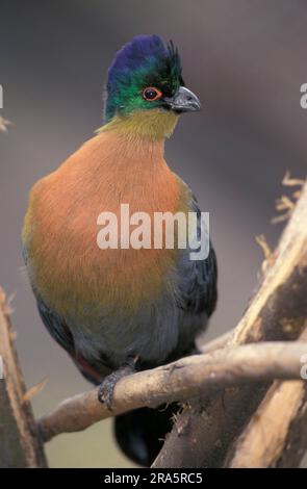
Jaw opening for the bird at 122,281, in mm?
~115 millimeters

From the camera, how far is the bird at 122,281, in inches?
~27.5 inches

